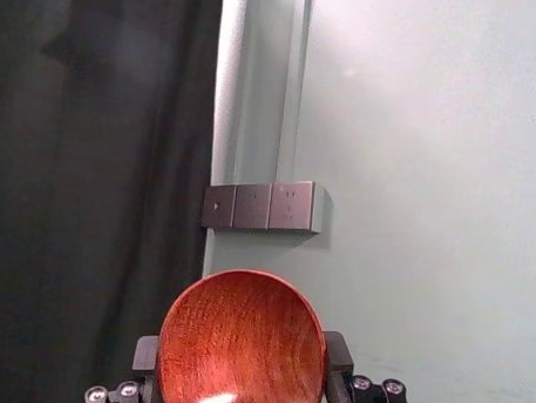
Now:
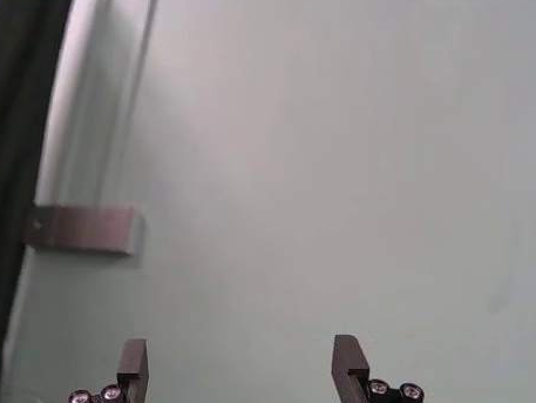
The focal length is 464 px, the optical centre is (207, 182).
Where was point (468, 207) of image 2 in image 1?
out of view
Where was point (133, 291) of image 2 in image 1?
[324, 274]
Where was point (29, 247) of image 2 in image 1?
[210, 229]
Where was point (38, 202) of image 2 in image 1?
[213, 184]
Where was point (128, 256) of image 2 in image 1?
[315, 236]
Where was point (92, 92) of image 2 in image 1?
[255, 63]
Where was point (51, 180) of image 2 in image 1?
[223, 160]
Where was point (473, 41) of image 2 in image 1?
out of view
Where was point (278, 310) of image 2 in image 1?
[514, 298]
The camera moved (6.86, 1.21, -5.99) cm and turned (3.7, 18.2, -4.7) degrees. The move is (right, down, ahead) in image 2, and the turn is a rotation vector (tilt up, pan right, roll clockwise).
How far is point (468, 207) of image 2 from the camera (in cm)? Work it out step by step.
In image 1: out of view, so can't triangulate
Depth ~ 67.2 cm
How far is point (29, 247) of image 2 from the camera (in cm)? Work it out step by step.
In image 1: (210, 229)
Lens distortion: small
Corrected for the turn = (210, 229) rotated by (-3.7, -18.2, 4.7) degrees = (52, 257)
Disparity in x = 52 - 29 = 23 px
Pixels from centre = 52 - 207 = -155 px
Depth = (focal length * move right - pixels from centre * move ahead) / disparity = (464 * 6.86 - (-155) * (-5.99)) / 23 = (3183.04 - 928.45) / 23 = 2254.59 / 23 = 98.0 cm
